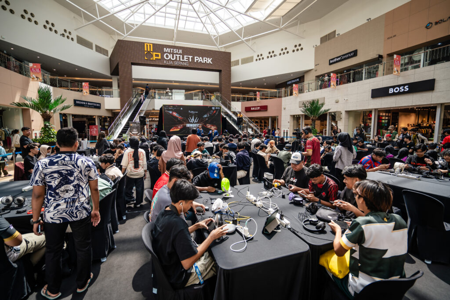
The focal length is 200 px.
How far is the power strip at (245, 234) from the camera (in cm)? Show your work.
Edges: (238, 225), (251, 239)
Physical size ≈ 19.0 cm
Apparent size = √((251 - 238)² + (239 - 225)²) = 19 px
Distance from the camera = focal length · physical size / apparent size = 200 · 19.0 / 19 = 200.0 cm
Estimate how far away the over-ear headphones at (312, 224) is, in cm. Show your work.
Edges: (302, 225), (325, 226)
Physical size ≈ 25.2 cm
Apparent size = √((325 - 302)² + (226 - 225)²) = 23 px
Distance from the camera = focal length · physical size / apparent size = 200 · 25.2 / 23 = 219.1 cm
